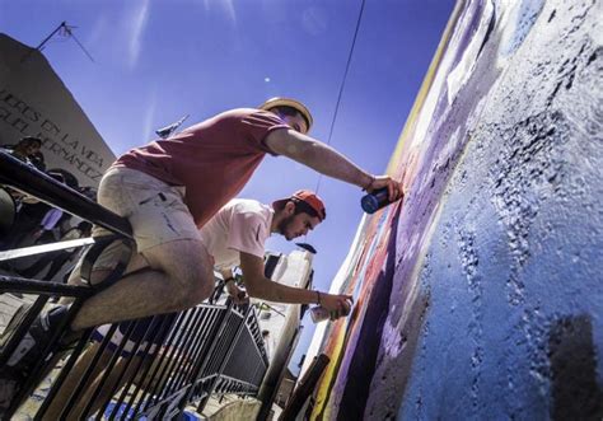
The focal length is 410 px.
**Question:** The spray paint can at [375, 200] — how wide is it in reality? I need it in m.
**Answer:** 0.07

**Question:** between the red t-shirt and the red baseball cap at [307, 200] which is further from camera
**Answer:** red baseball cap

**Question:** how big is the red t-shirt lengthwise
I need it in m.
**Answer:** 0.68

